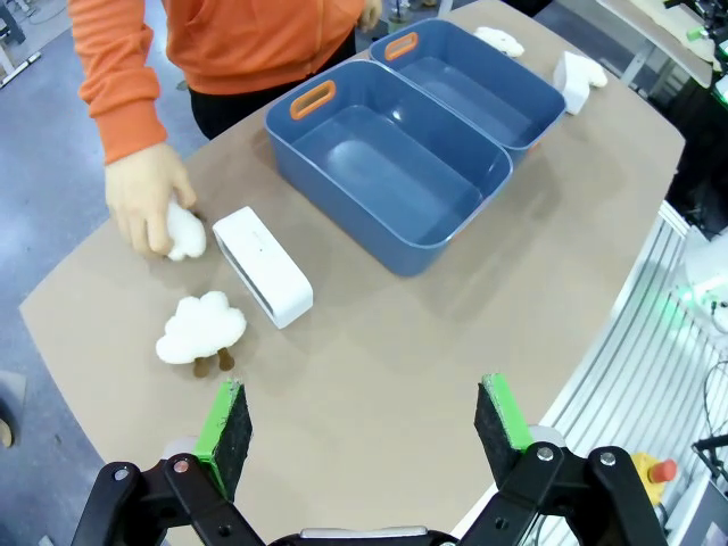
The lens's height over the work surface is 46.6 centimetres.
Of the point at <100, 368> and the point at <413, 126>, the point at <100, 368> is lower.
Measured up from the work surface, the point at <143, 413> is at 0.0 centimetres.
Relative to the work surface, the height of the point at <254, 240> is 7.1 centimetres.
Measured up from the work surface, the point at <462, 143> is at 6.0 centimetres.
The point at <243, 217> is 7.0 centimetres above the work surface.
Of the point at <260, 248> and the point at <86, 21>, the point at <86, 21> is higher.
